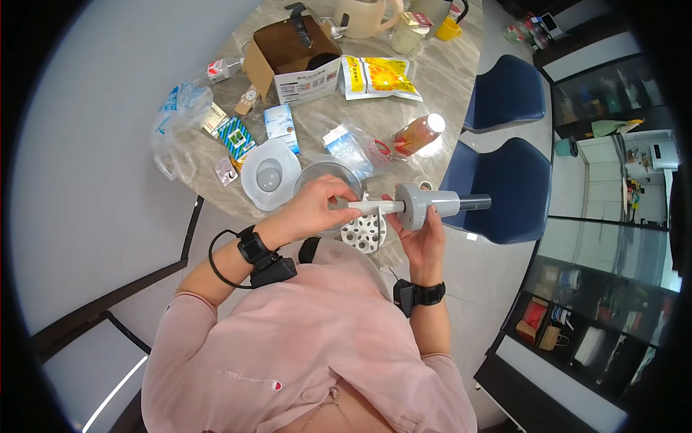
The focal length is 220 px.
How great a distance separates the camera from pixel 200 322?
21.9cm

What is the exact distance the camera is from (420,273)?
36.1cm

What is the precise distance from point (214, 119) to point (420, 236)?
1.975 feet

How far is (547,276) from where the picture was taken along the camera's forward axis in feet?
4.597

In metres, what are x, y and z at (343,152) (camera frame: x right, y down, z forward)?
(-0.014, -0.175, 0.540)

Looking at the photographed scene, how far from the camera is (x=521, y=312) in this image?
4.937 feet

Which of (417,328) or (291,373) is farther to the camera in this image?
(417,328)

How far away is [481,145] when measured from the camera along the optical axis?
4.789 ft

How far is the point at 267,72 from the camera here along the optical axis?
37.2 centimetres

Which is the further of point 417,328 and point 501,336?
point 501,336

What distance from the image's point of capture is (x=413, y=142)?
0.484 meters

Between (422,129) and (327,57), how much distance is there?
27.0cm

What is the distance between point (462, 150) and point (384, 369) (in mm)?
1058

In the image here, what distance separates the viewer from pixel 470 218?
0.948 metres

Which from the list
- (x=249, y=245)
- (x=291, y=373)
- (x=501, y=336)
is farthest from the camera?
(x=501, y=336)

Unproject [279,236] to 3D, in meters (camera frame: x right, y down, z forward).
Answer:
(-0.091, 0.018, 0.283)

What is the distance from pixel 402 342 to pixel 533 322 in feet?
6.814

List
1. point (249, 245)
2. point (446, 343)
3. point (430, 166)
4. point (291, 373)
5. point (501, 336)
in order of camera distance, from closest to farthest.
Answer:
point (291, 373) < point (249, 245) < point (446, 343) < point (430, 166) < point (501, 336)

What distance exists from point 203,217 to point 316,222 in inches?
49.15

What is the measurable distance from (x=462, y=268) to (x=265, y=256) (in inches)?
63.92

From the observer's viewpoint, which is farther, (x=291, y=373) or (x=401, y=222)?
(x=401, y=222)

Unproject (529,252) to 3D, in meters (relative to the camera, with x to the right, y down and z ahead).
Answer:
(1.732, 0.286, 1.596)

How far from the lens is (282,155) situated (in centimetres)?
51.0
